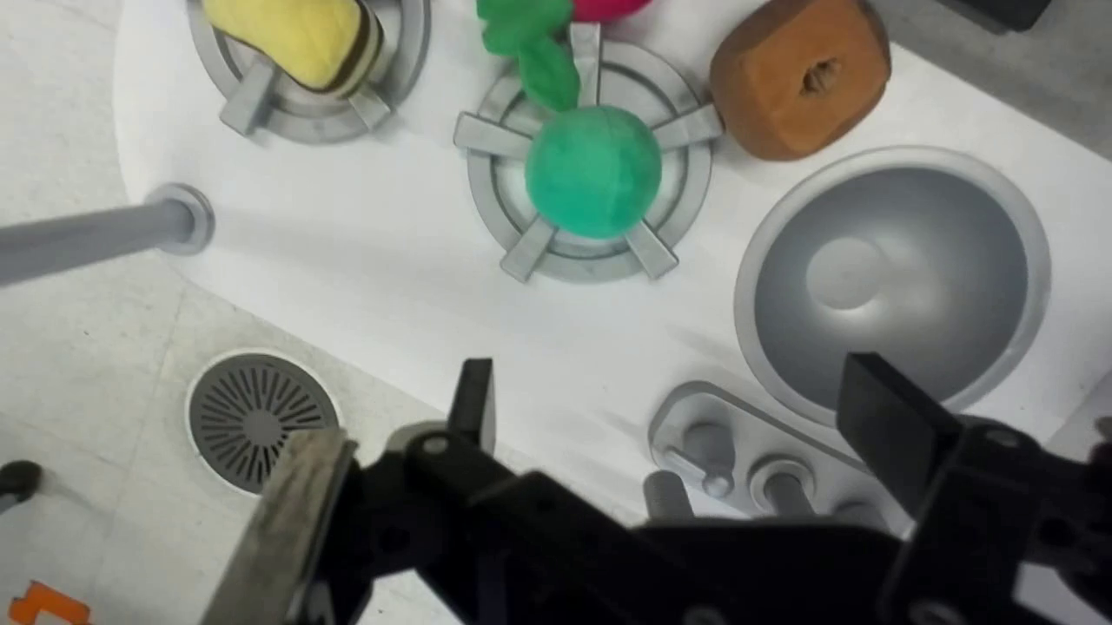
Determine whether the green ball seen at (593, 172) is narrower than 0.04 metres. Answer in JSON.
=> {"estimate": false}
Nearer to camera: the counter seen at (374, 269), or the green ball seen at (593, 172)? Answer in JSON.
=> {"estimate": "green ball"}
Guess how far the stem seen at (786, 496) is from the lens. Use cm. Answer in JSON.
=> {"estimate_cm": 37.1}
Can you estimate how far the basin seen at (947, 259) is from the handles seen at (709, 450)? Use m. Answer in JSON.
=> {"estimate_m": 0.178}
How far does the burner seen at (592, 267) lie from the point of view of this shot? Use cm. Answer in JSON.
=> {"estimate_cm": 37.4}
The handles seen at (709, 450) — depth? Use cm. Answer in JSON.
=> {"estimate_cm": 36.4}
